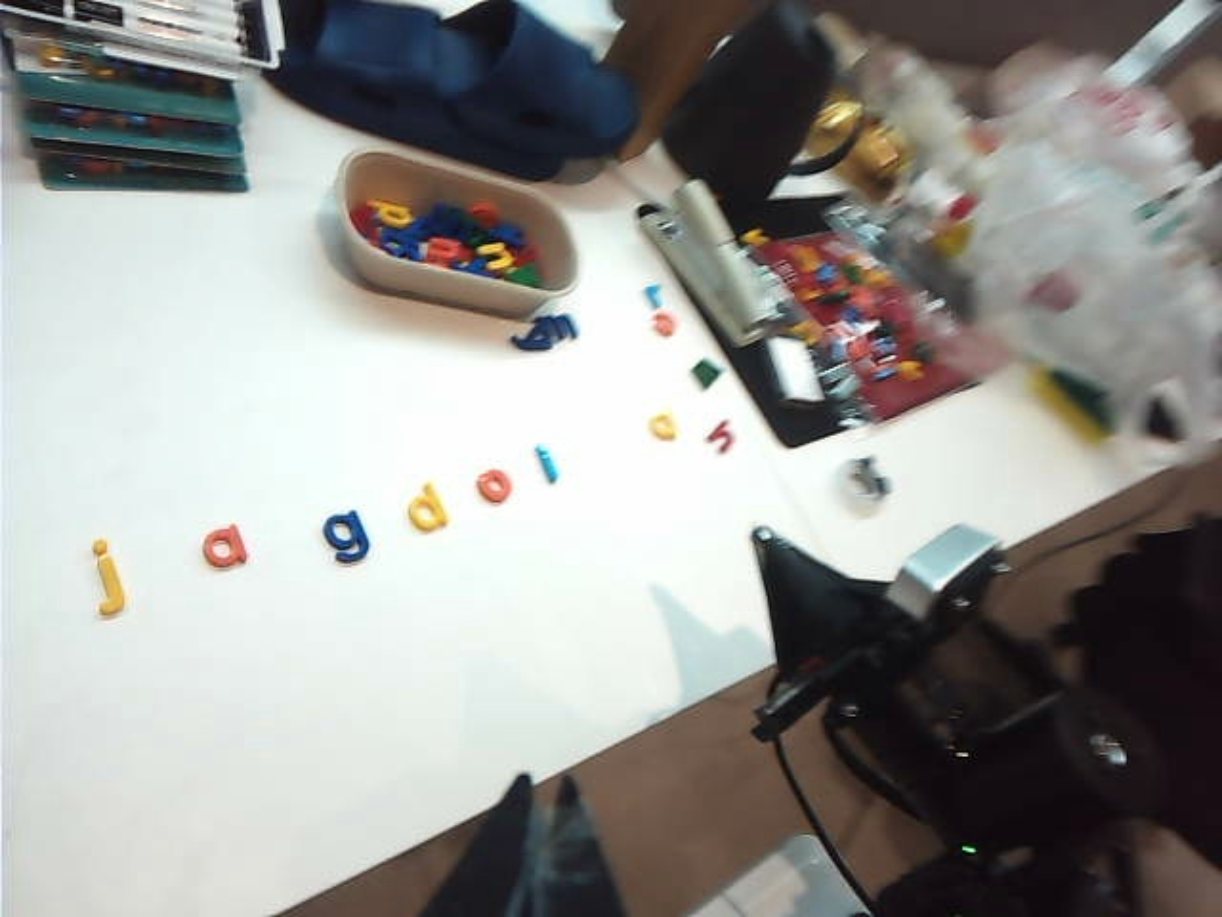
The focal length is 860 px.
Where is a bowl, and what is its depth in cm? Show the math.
Position in the image: (417, 182)
Opposite edges: (340, 207), (577, 266)
Span in pixels = sqrt((577 - 340)^2 + (266 - 207)^2) = 244 px
Actual span ≈ 18.5 cm
Distance from the camera = focal length * actual span / span in pixels = 860 * 18.5 / 244 = 65.2 cm
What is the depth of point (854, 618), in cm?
47.5
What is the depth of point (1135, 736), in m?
0.422
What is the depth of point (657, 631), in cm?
61.7
